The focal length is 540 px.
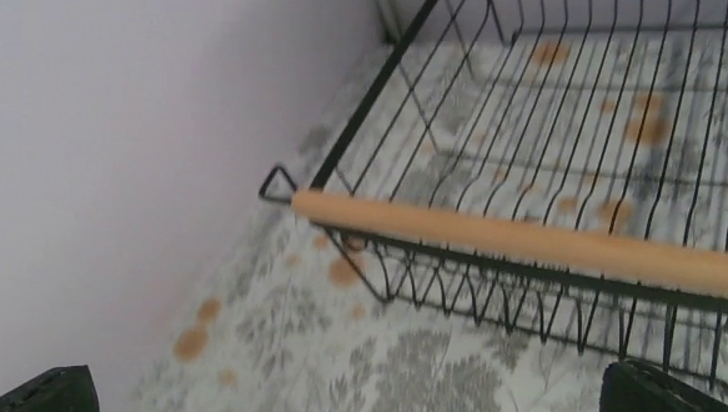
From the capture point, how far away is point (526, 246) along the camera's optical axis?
0.268 meters

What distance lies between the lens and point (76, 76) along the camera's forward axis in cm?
45.0

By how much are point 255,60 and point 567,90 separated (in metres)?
0.358

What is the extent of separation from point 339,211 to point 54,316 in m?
0.308

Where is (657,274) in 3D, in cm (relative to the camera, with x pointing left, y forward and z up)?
(-12.7, 24.1, -2.9)

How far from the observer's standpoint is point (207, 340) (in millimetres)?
552

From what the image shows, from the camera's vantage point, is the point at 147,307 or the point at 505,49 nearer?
the point at 147,307

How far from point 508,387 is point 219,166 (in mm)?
377

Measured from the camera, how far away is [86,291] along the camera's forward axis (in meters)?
0.488

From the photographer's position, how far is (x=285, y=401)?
47.9 cm

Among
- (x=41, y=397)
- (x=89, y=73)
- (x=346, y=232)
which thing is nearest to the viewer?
(x=41, y=397)

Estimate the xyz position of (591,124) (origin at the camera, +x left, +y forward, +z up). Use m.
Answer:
(-0.235, 0.572, 0.085)

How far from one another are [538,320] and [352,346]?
16.3 centimetres

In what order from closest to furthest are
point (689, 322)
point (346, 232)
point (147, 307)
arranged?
point (346, 232) → point (689, 322) → point (147, 307)

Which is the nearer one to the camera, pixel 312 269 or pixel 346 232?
pixel 346 232

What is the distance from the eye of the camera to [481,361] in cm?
44.6

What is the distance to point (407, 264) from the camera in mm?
530

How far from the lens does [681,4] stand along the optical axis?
59.8 cm

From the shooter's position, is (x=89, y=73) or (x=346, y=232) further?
(x=89, y=73)

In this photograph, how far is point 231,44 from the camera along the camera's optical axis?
594 millimetres

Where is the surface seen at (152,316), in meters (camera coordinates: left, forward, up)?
(0.222, 0.556, -0.116)

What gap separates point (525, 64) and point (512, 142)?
0.136 metres

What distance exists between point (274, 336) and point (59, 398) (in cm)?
45.8
